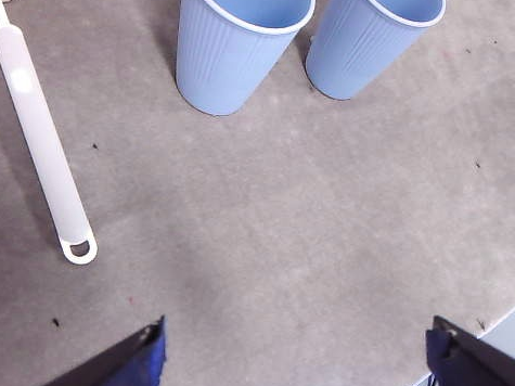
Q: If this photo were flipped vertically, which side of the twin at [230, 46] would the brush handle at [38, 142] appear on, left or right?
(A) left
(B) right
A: (A)
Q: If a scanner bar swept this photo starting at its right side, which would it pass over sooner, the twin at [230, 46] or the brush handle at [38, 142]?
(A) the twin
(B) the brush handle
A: (A)
